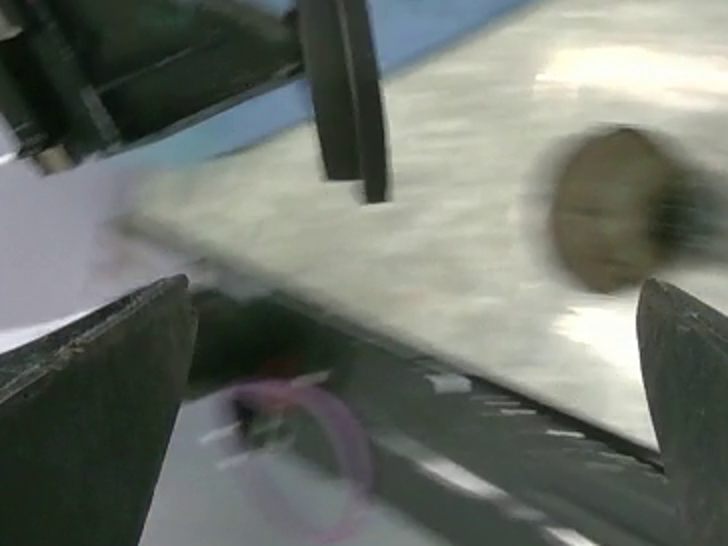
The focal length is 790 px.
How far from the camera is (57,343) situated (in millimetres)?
113

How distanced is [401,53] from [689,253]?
0.28 meters

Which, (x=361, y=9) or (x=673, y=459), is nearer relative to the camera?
(x=673, y=459)

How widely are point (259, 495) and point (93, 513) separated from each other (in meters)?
0.64

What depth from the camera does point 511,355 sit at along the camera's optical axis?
0.54 meters

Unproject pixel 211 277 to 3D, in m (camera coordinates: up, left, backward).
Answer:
(-0.003, 0.149, -0.795)

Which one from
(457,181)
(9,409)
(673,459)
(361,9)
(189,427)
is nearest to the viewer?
(9,409)

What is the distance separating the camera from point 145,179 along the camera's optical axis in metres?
0.89

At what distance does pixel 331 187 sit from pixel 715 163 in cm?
32.9

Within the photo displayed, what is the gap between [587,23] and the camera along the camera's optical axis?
0.49m

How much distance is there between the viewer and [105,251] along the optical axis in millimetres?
930

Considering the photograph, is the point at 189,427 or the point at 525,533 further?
the point at 189,427

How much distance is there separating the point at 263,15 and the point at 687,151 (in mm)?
286

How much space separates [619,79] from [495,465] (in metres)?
0.27

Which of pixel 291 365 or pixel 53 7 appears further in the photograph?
pixel 291 365

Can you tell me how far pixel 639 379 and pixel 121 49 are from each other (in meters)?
0.35

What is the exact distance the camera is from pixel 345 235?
659 mm

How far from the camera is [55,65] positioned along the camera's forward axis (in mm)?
263

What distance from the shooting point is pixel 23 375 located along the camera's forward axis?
0.10 m

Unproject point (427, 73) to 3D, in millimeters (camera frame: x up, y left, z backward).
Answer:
(154, -49, -594)

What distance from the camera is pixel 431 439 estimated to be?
59.0 cm

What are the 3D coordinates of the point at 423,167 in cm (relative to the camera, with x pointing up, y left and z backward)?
(8.1, -4.6, -59.7)

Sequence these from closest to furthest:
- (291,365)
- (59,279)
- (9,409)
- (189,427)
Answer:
(9,409), (291,365), (189,427), (59,279)
